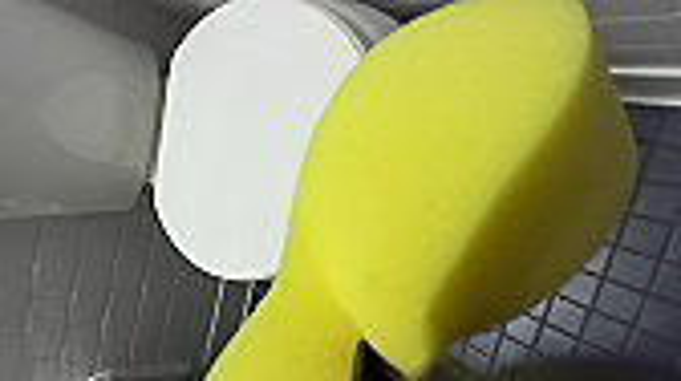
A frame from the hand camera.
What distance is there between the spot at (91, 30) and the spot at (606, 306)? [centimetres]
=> 94.1
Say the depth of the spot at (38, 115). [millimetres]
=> 560
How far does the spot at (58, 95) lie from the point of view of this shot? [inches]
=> 22.5
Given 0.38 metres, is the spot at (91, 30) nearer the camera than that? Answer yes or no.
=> no
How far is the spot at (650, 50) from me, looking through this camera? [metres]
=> 0.389
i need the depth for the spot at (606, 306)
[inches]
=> 20.7
